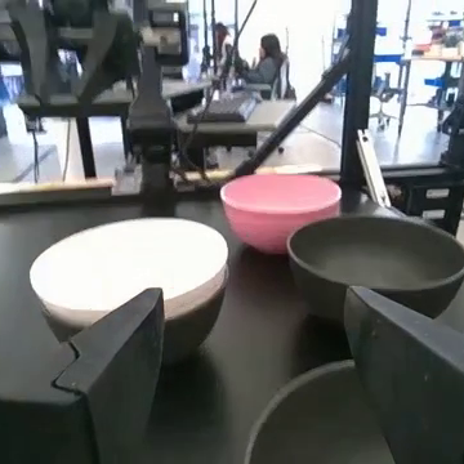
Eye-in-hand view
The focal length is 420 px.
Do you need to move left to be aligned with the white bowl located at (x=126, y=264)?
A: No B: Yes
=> B
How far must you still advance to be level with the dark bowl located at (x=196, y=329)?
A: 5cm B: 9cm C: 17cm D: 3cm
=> C
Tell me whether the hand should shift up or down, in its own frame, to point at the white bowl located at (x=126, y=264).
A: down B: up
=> A
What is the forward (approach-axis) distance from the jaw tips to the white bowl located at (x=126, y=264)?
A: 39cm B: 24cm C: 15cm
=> B
